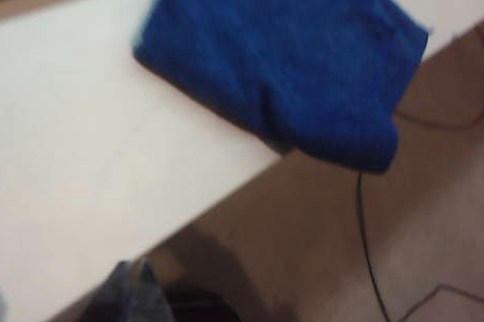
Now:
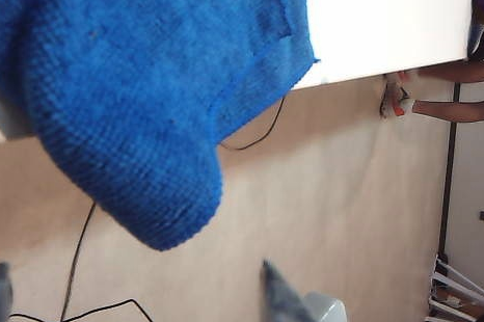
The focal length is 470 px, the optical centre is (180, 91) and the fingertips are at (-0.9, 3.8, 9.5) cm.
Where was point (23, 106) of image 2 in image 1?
[281, 135]
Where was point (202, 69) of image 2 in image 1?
[353, 78]
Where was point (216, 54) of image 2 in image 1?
[356, 67]
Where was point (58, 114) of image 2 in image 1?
[297, 129]
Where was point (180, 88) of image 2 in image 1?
[347, 94]
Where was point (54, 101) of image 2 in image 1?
[293, 125]
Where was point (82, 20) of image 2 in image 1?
[283, 90]
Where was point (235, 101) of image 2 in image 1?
[386, 82]
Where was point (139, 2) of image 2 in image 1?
[302, 68]
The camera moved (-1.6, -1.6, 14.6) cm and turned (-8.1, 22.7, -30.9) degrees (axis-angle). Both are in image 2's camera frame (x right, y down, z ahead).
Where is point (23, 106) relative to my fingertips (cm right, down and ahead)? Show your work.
Match in image 1: (281, 135)
Lens distortion: small
Corrected for the turn = (281, 135) rotated by (8.1, -22.7, 30.9) degrees = (82, 66)
Shift in x = 82 - 23 = 59 px
Pixels from centre = 82 - 180 = -98 px
Depth = (focal length * move right - pixels from centre * move ahead) / shift = (470 * (-1.6) - (-98) * 14.6) / 59 = (-752 - (-1430.8)) / 59 = 678.8 / 59 = 11.5 cm
Right of the camera = (x - centre x) * depth / focal length = (23 - 180) * 11.5 / 470 = -3.8 cm
Down from the camera = (y - centre y) * depth / focal length = (106 - 91) * 11.5 / 470 = 0.4 cm
From the fingertips = (right, down, depth) - fingertips = (-3.8, 0.4, 11.5) - (-0.9, 3.8, 9.5) = (-2.9, -3.4, 2.0) cm
Would the fingertips close on that exact spot? no
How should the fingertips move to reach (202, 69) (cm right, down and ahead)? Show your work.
Match in image 1: (353, 78)
Lens distortion: small
Corrected for the turn = (353, 78) rotated by (8.1, -22.7, 30.9) degrees = (168, 54)
Shift in x = 168 - 202 = -34 px
Pixels from centre = 168 - 180 = -12 px
Depth = (focal length * move right - pixels from centre * move ahead) / shift = (470 * (-1.6) - (-12) * 14.6) / (-34) = (-752 - (-175.2)) / (-34) = -576.8 / (-34) = 17.0 cm
Right of the camera = (x - centre x) * depth / focal length = (202 - 180) * 17.0 / 470 = 0.8 cm
Down from the camera = (y - centre y) * depth / focal length = (69 - 91) * 17.0 / 470 = -0.8 cm
From the fingertips = (right, down, depth) - fingertips = (0.8, -0.8, 17.0) - (-0.9, 3.8, 9.5) = (1.7, -4.6, 7.5) cm
Would the fingertips close on that exact spot? no
